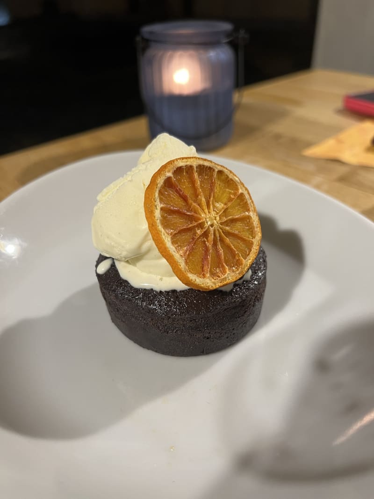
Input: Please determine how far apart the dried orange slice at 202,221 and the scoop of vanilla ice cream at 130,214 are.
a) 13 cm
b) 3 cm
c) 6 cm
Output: b) 3 cm
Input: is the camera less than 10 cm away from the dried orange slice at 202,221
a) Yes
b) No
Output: b) No
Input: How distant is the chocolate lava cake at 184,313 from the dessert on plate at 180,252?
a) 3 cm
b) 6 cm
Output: a) 3 cm
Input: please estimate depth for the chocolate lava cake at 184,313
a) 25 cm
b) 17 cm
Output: a) 25 cm
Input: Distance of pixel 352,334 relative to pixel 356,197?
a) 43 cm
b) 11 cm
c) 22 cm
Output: b) 11 cm
